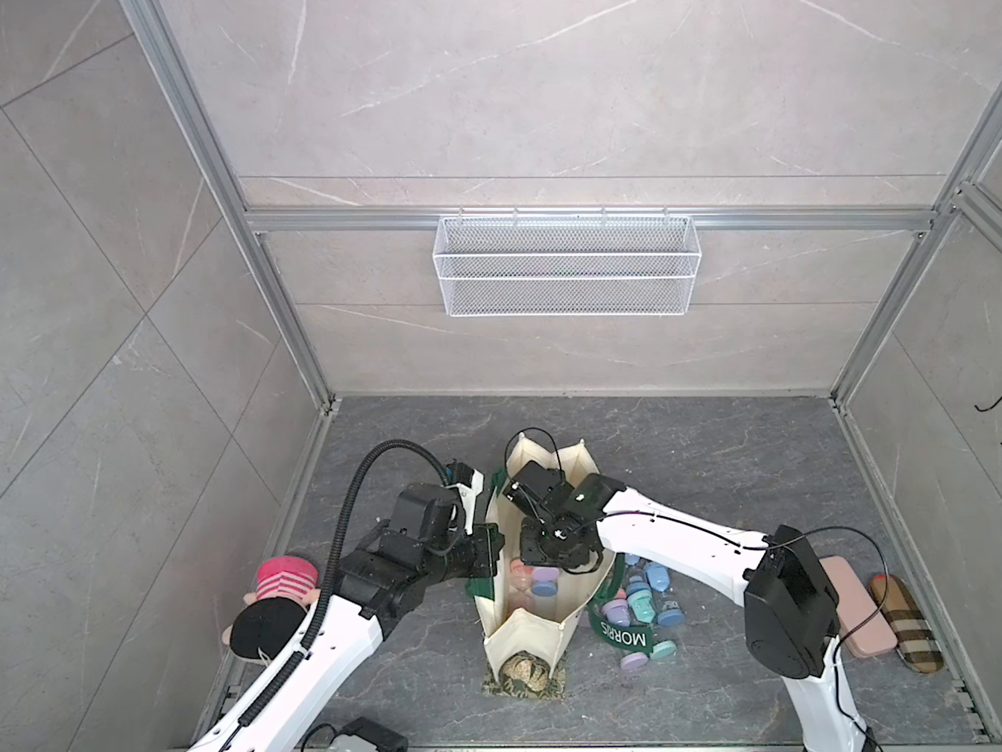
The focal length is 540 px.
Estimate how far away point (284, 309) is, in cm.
105.8
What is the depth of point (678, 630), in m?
0.897
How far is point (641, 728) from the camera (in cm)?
80.3
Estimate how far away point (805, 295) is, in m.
1.077
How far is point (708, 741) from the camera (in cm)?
79.2
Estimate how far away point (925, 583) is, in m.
1.003
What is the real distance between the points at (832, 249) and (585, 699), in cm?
89.7
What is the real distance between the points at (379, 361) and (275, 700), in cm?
87.6
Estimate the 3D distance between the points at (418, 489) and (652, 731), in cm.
51.5
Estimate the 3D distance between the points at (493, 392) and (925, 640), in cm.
93.9
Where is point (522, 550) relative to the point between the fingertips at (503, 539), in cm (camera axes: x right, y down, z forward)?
2.9, 1.5, -0.7
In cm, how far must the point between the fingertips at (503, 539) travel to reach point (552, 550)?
8.1
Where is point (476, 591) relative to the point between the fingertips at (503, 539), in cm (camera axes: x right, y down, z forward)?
-2.7, 5.4, -7.7
